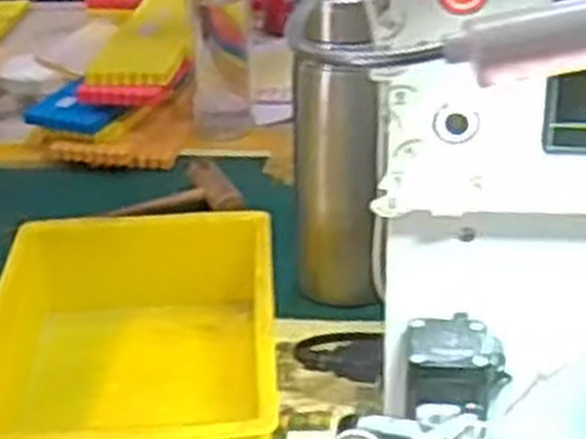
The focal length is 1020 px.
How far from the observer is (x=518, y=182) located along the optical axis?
0.466 m

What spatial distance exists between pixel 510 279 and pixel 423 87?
0.428ft

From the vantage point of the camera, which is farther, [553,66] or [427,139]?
[427,139]

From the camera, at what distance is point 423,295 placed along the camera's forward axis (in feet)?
1.791

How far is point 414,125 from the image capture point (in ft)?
1.512

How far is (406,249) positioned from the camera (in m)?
0.537

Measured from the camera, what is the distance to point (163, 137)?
0.959 m

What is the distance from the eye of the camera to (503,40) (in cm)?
30.8

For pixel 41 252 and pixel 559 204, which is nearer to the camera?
pixel 559 204

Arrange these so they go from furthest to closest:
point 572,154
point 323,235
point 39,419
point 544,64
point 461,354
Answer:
point 323,235 → point 39,419 → point 461,354 → point 572,154 → point 544,64

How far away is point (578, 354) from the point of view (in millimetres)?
541

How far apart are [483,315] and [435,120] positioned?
137 millimetres

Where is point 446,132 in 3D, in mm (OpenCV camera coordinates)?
(69, -39, 460)

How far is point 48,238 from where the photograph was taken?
700mm

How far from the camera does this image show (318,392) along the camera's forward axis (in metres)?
0.652

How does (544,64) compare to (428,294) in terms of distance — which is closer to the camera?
(544,64)

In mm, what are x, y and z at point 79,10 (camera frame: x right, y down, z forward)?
(-278, -272, 1316)

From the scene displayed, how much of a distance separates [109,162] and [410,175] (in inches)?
20.88

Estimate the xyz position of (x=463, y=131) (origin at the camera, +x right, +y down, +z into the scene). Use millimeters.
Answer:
(76, -39, 459)

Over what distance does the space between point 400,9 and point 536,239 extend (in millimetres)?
146

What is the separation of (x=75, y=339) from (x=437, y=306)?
27.9 centimetres

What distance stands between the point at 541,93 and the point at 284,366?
30.1 centimetres

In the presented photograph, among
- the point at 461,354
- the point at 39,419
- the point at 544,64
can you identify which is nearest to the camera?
the point at 544,64
